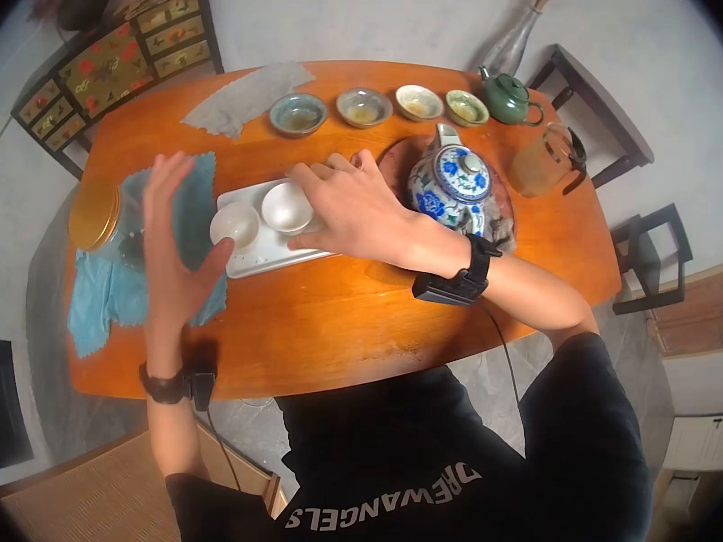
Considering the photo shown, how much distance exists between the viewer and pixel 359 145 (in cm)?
42.2

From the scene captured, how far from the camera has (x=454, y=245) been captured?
0.249 meters

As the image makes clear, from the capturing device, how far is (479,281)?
248 mm

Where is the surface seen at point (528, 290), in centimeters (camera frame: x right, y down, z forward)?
(17.4, 2.1, 25.1)

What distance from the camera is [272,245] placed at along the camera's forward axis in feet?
1.169

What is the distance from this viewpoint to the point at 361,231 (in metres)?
0.251

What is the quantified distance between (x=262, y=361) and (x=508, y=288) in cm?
29.9

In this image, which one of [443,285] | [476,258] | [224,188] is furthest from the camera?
[224,188]

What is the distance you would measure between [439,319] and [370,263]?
0.124 metres

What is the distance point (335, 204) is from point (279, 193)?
0.107 metres

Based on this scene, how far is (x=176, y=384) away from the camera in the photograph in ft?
0.807

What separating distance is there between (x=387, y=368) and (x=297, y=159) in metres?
0.332

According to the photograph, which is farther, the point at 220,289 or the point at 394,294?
the point at 394,294

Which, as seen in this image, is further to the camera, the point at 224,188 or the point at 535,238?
the point at 535,238

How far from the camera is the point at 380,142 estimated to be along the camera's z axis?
428 mm

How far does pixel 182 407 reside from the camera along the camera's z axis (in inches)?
10.01

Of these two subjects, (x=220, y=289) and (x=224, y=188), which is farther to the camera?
(x=224, y=188)

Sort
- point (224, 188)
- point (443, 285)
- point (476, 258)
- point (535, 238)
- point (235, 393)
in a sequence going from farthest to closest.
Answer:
point (535, 238) → point (224, 188) → point (235, 393) → point (443, 285) → point (476, 258)

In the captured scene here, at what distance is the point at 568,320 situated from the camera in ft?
0.789

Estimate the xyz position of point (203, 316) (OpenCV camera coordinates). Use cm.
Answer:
(-20.1, 5.9, 31.3)

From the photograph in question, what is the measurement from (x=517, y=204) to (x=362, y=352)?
15.76 inches

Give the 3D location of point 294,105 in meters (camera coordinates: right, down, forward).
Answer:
(-0.106, -0.265, 0.379)

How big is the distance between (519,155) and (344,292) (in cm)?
38.0
